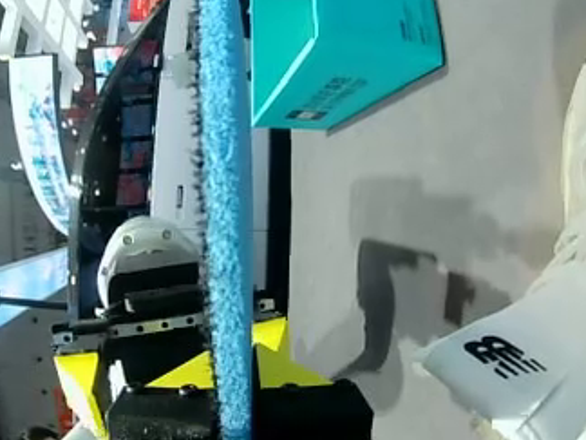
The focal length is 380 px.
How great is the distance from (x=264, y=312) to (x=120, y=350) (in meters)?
0.092

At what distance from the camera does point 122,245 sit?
0.277 metres

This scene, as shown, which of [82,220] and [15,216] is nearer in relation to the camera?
[82,220]

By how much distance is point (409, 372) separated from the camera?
0.407 metres

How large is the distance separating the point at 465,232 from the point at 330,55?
0.206 m

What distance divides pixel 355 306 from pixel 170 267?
15.35 inches

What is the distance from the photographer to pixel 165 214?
2429mm

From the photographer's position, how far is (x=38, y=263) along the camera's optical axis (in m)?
6.056

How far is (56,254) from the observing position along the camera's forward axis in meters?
6.300

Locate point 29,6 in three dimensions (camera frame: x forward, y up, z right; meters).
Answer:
(5.278, 4.187, -4.954)

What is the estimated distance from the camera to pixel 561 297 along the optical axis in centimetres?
10.7

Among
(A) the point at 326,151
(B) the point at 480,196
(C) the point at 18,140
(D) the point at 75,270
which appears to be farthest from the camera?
(C) the point at 18,140

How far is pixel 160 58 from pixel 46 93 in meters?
4.865

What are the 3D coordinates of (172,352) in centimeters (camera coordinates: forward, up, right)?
(21.5, -8.1, -7.1)

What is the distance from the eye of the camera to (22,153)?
223.26 inches

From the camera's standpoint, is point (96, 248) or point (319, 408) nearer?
point (319, 408)

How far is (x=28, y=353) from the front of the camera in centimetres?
564.5

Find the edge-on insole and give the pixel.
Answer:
(223,210)
